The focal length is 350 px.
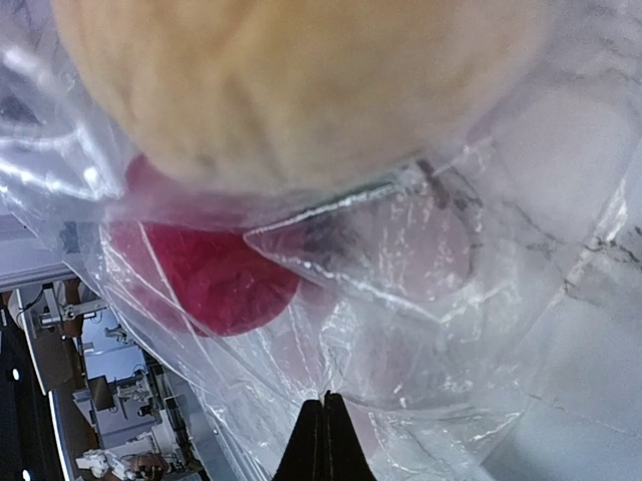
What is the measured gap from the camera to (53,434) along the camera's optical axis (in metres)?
2.690

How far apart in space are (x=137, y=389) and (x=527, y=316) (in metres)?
3.698

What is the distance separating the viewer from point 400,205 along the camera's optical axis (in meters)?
0.088

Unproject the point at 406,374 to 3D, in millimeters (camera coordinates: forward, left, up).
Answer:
(96, -28, -41)

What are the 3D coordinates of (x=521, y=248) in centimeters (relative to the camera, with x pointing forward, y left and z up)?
(6.3, -4.3, -0.2)

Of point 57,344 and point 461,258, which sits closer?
point 461,258

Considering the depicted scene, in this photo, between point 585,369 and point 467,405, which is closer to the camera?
point 585,369

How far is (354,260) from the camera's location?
0.345ft

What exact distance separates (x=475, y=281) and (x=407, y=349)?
1.27 inches

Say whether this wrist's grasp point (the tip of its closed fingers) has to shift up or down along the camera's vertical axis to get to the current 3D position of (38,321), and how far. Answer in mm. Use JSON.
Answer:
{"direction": "down", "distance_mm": 206}

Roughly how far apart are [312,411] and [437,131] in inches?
2.97

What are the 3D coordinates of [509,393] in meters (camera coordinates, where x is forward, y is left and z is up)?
(0.068, -0.047, -0.037)

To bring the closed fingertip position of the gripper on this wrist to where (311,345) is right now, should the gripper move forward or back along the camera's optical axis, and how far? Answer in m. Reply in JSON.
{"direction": "forward", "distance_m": 0.046}

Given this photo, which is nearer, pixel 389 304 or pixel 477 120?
pixel 477 120

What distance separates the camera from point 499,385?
7.0 centimetres

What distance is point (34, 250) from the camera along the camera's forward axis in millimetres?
682

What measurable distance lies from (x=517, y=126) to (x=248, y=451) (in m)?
0.321

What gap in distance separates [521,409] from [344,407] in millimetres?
45

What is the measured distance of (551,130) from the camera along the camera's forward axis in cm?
5.3

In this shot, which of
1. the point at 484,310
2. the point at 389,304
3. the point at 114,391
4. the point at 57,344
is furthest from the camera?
the point at 114,391

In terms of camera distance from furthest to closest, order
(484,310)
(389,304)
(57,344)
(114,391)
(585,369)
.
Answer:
1. (114,391)
2. (57,344)
3. (389,304)
4. (484,310)
5. (585,369)

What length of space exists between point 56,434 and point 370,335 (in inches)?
174.11

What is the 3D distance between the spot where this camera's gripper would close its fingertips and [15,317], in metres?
1.139

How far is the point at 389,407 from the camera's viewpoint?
0.104m

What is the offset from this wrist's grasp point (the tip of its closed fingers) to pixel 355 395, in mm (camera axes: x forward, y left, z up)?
(26, -15, -7)

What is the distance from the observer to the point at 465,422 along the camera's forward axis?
79 millimetres

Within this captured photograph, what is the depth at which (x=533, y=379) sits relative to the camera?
0.062 meters
